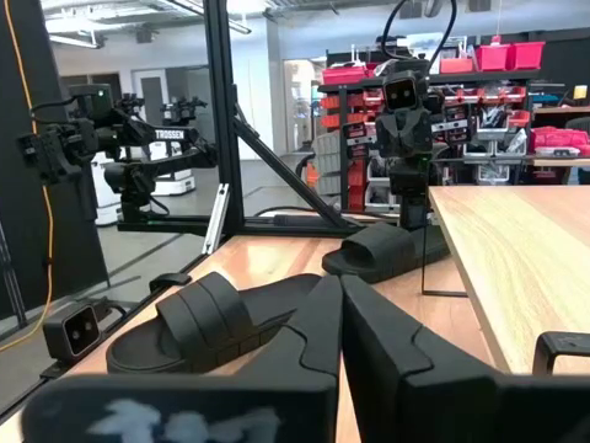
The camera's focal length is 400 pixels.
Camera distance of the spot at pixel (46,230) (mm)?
Close to 2161 mm.

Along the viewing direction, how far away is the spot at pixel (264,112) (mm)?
Around 4680 mm.

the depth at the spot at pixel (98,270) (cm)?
Somewhere near 243.1 cm.

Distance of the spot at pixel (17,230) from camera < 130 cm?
no

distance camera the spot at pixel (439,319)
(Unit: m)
0.458 m.

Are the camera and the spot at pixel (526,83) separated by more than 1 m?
yes

